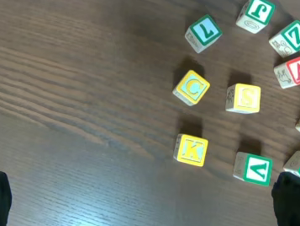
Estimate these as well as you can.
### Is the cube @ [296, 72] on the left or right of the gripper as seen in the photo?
Right.

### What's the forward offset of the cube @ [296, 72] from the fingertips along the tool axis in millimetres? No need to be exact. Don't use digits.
Two hundred twenty-seven millimetres.

